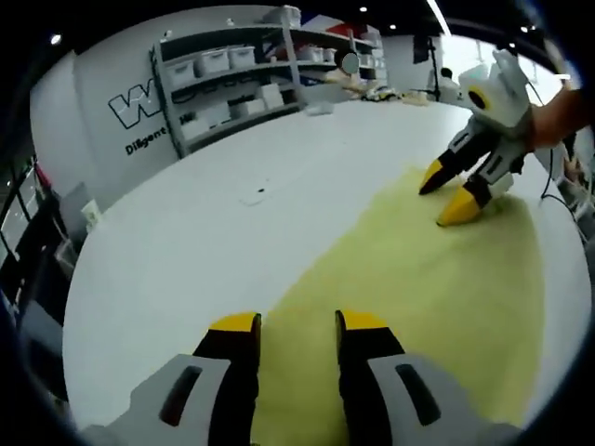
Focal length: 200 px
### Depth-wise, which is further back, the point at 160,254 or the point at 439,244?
point at 160,254

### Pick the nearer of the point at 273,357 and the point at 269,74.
point at 273,357

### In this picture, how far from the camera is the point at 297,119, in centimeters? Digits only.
77.6

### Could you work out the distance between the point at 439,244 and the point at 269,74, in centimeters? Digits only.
304.9

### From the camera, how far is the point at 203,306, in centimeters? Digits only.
15.1

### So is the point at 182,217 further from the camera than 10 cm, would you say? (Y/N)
Y

